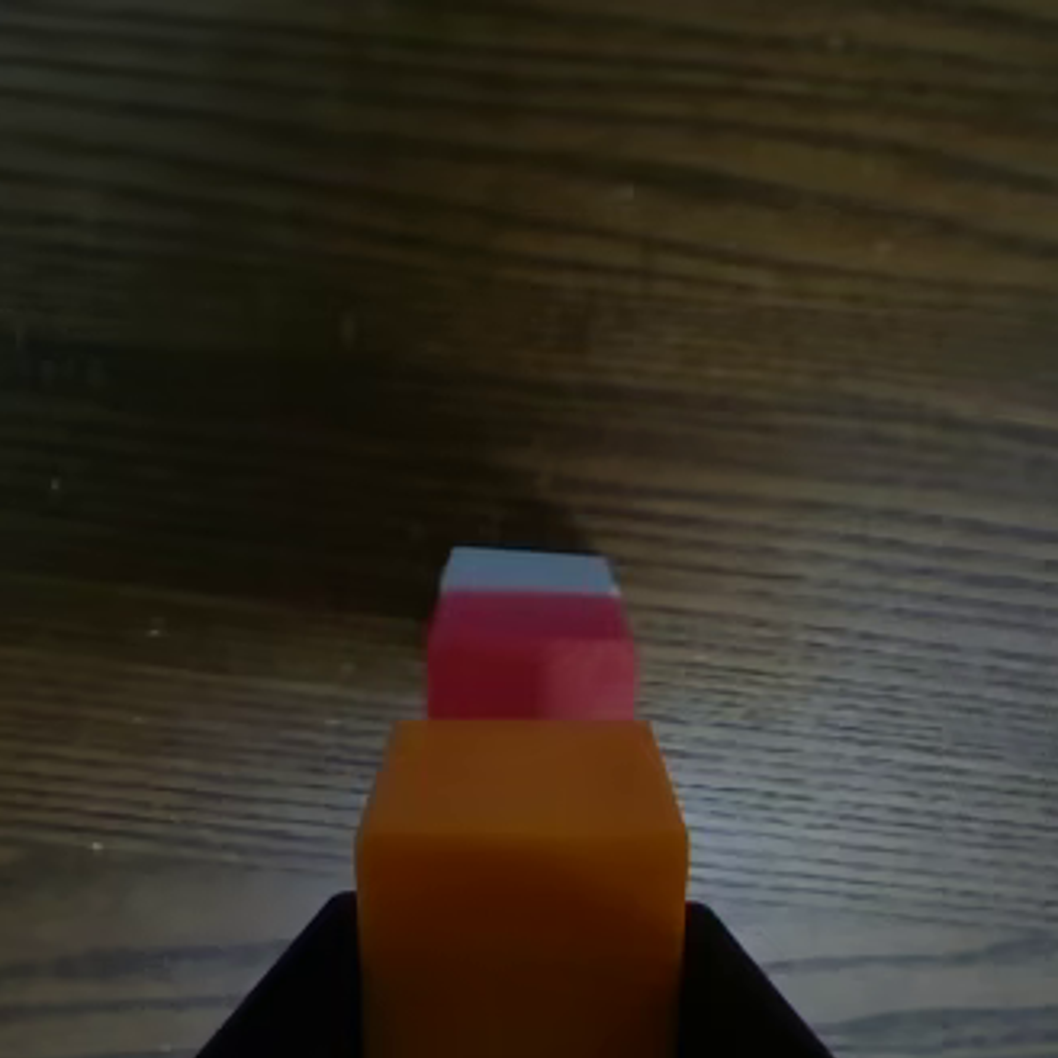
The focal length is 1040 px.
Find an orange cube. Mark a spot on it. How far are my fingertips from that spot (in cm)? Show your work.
Where the fingertips would meet: pixel (512, 965), depth ~ 9.7 cm
Orange cube: pixel (519, 831), depth ~ 8.4 cm
Ahead = object depth - fingertip depth = 8.4 - 9.7 = -1.3 cm
Right of the fingertips ~ 0.1 cm
Down from the fingertips ~ -1.6 cm
Total distance = sqrt(ahead**2 + right**2 + down**2) = sqrt((-1.3)**2 + 0.1**2 + (-1.6)**2) = 2.1 cm
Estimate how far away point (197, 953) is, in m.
0.19
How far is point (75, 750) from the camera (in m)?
0.18
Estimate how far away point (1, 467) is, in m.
0.17
